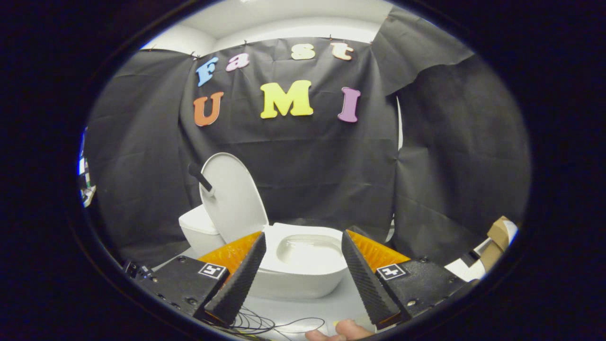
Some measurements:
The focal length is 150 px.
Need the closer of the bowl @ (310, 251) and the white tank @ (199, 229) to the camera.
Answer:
That's the white tank.
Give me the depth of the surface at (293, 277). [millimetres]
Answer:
The camera is 383 millimetres from the surface at (293, 277).
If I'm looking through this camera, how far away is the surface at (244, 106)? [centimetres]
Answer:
Roughly 105.9 centimetres from the viewpoint.
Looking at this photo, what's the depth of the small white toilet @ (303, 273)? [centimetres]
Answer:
Close to 37.7 centimetres.
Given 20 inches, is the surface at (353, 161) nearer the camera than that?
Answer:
No
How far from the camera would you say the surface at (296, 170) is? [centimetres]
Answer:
The camera is 117.9 centimetres from the surface at (296, 170).
